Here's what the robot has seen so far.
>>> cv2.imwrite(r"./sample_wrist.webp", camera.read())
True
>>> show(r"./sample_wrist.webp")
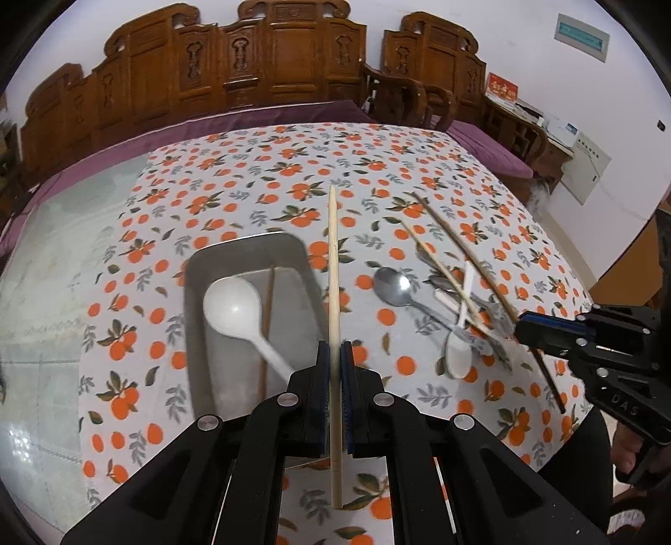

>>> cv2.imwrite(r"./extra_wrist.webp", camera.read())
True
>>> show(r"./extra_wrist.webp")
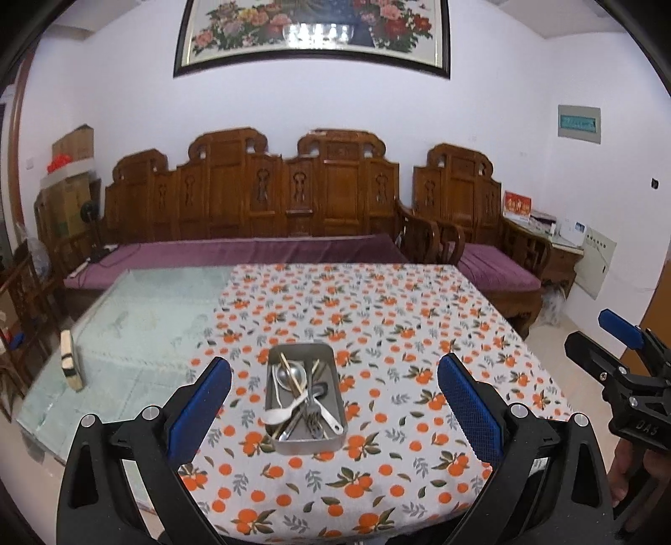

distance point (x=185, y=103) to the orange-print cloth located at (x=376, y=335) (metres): 1.750
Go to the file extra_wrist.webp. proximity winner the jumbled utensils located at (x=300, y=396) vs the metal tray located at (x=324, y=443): metal tray
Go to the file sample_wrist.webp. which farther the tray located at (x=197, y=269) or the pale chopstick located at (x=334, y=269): tray
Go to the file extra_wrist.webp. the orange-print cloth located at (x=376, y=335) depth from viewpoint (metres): 0.600
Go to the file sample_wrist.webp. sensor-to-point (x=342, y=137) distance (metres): 0.529
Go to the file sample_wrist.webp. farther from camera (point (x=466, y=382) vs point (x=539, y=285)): point (x=539, y=285)
